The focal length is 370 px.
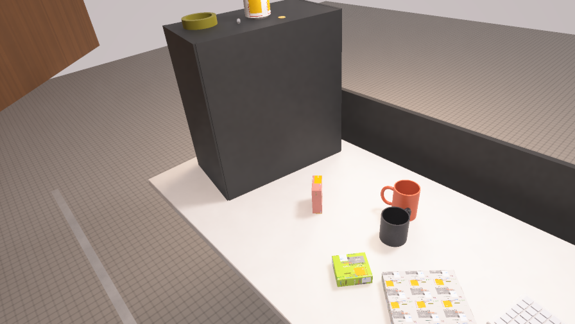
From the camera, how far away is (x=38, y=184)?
243.1 cm

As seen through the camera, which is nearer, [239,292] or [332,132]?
[332,132]

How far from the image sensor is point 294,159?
1.25 m

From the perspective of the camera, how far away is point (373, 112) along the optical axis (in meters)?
1.39

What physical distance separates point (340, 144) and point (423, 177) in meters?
0.31

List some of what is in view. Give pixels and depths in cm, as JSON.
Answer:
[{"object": "mug", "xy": [393, 231], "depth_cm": 94.1}, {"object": "box", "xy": [351, 269], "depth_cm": 88.9}]

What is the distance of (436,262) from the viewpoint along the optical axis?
920 mm

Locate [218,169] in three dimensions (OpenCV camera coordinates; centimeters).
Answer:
(-21.3, 2.3, 113.3)

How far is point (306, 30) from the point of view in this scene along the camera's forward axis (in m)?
1.05

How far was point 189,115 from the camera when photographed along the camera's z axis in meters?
1.20

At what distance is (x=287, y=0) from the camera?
48.95 inches

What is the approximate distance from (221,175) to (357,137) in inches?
25.27

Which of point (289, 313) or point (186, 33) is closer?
point (289, 313)

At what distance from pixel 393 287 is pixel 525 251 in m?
0.38

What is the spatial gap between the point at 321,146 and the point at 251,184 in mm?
290

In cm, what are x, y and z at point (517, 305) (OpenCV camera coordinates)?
(49.8, 30.9, 79.3)

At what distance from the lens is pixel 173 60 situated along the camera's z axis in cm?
112.0

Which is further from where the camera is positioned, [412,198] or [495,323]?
[412,198]
